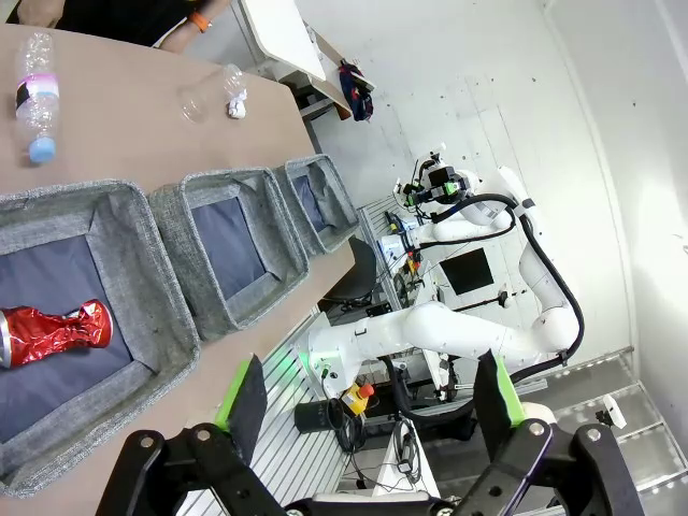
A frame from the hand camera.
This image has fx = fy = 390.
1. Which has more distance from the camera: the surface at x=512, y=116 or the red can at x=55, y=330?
The surface at x=512, y=116
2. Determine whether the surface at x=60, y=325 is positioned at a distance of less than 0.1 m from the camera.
Nope
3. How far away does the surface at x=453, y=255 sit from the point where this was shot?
~3.10 m
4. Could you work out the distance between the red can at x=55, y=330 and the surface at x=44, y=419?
~0.09 m
